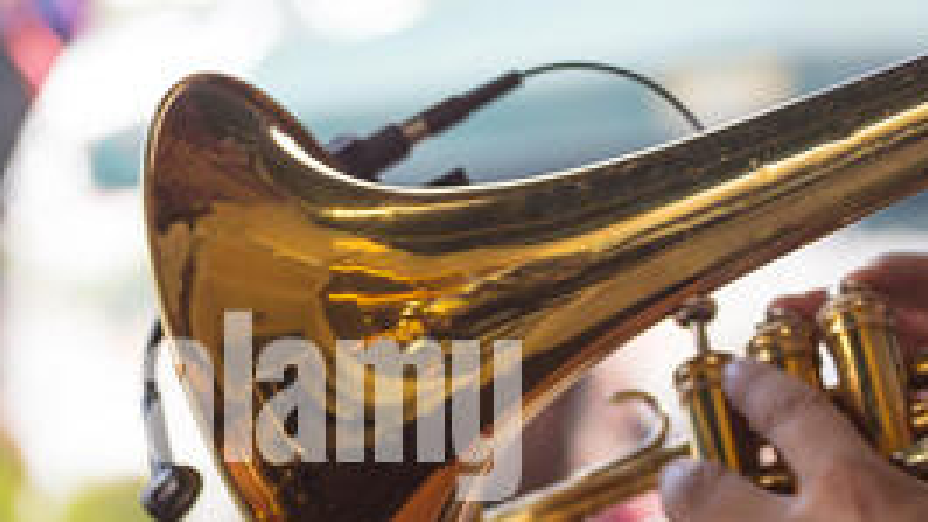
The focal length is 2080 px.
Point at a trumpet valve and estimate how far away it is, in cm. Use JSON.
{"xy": [870, 366], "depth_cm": 57.0}
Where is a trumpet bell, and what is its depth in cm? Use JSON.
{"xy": [306, 292], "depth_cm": 54.4}
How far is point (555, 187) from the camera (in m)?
0.54
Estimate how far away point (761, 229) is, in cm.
53.0
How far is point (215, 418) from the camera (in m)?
0.53
